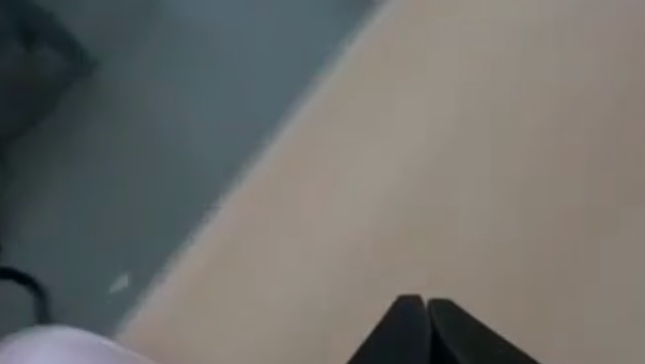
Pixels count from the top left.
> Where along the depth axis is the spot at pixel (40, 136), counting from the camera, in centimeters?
It's about 237.7 cm away.
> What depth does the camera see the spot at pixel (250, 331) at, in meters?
Looks like 0.222 m.
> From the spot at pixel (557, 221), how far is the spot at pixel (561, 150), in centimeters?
2.7 cm
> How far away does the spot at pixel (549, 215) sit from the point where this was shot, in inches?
About 7.7 in from the camera.
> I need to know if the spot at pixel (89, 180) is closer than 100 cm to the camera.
no
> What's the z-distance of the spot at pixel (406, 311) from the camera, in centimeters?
9.8 cm or so.
